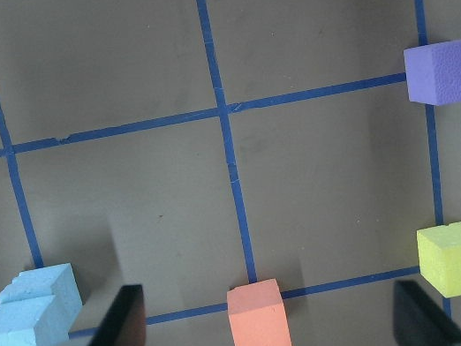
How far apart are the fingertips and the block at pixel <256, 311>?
~31.0 centimetres

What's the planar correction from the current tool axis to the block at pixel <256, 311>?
right: 1.0 centimetres, down: 15.4 centimetres

